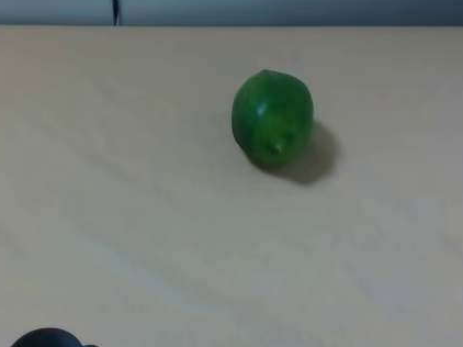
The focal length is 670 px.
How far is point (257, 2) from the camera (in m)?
0.701
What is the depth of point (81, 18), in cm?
69.4
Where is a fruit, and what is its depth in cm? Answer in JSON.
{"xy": [273, 118], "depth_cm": 49.9}
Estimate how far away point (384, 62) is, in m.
0.642
